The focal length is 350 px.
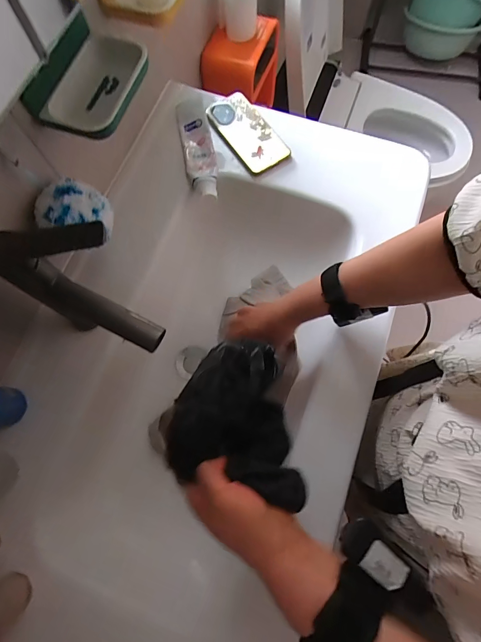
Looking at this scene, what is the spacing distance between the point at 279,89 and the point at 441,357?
0.951m

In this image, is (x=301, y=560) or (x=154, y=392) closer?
(x=301, y=560)

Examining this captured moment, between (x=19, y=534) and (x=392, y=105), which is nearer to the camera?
(x=19, y=534)

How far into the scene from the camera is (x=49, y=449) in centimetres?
51.9

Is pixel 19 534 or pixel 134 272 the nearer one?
pixel 19 534

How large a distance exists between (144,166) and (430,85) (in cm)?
170.8

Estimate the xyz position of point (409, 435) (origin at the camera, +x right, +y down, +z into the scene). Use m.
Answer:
(0.169, 0.114, 0.347)

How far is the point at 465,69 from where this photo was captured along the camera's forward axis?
5.545 ft

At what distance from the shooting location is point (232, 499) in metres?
0.289

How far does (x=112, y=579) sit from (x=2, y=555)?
0.133m

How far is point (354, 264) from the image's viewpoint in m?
0.386

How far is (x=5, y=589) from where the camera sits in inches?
15.17

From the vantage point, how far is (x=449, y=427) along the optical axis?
271mm

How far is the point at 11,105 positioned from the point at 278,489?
467 millimetres

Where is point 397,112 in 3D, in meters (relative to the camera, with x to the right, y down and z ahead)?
(0.517, -0.684, 1.148)

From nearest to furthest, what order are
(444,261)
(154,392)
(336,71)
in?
(444,261), (154,392), (336,71)

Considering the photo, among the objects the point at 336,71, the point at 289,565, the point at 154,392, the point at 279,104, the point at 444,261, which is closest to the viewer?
the point at 289,565

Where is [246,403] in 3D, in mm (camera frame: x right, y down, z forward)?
(5, 78, 329)

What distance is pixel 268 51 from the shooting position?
30.75 inches

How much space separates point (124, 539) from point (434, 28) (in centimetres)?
217.9

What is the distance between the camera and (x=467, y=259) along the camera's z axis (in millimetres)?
279

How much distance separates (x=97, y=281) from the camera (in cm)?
62.9

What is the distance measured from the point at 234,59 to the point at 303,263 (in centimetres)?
46.1
